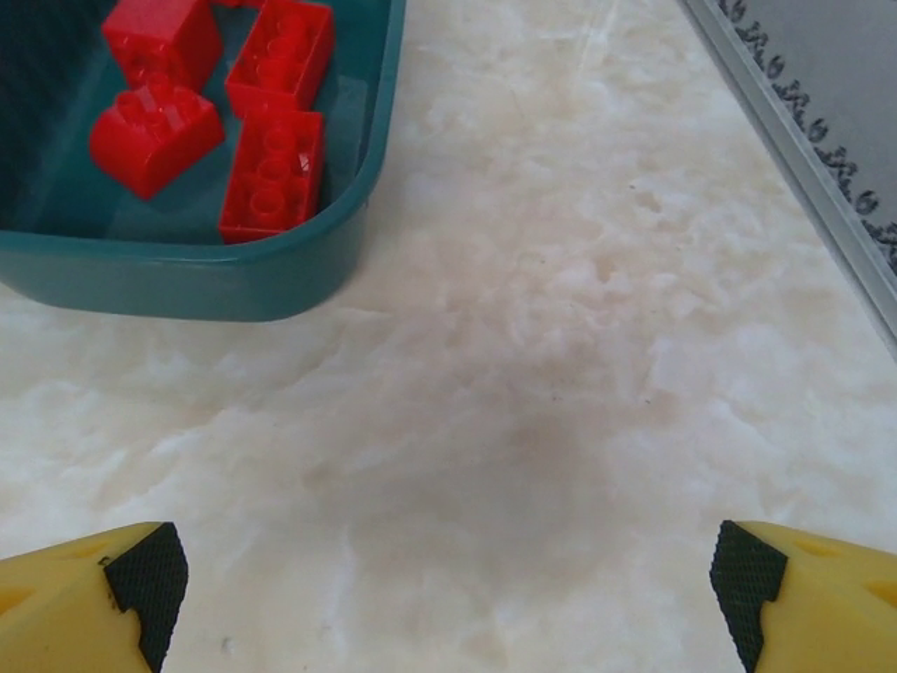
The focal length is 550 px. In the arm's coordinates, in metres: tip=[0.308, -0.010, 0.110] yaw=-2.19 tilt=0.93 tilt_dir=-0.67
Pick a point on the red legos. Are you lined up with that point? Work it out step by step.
Red legos: pixel (268, 156)
Going straight down, the gripper lands at: (428, 588)
Gap right in the picture ≈ -0.070 m
Gap up in the picture ≈ 0.162 m
Picture right, in the arm's axes = (cos(yaw), sin(yaw)) = (cos(-2.19), sin(-2.19)) = (-0.580, -0.814)
Picture up, in the arm's axes = (-sin(yaw), cos(yaw)) = (0.814, -0.580)
Move = gap right × picture right + gap up × picture up = -0.070 × (-0.580, -0.814) + 0.162 × (0.814, -0.580) = (0.172, -0.037) m
Goal = tip + move = (0.308, -0.010) + (0.172, -0.037) = (0.480, -0.047) m
Length of the move = √(0.172² + (-0.037)²) = 0.176 m
Lined up (within 0.02 m)? 0.176 ≥ 0.02, so no
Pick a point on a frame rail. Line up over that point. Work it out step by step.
Frame rail: pixel (793, 149)
Going straight down, the gripper lands at: (428, 588)
Gap right in the picture ≈ 0.221 m
Gap up in the picture ≈ 0.246 m
Picture right, in the arm's axes = (cos(yaw), sin(yaw)) = (cos(-2.19), sin(-2.19)) = (-0.580, -0.814)
Picture up, in the arm's axes = (-sin(yaw), cos(yaw)) = (0.814, -0.580)
Move = gap right × picture right + gap up × picture up = 0.221 × (-0.580, -0.814) + 0.246 × (0.814, -0.580) = (0.072, -0.323) m
Goal = tip + move = (0.308, -0.010) + (0.072, -0.323) = (0.380, -0.333) m
Length of the move = √(0.072² + (-0.323)²) = 0.331 m
Lined up to begin with (within 0.02 m)? 0.331 ≥ 0.02, so no
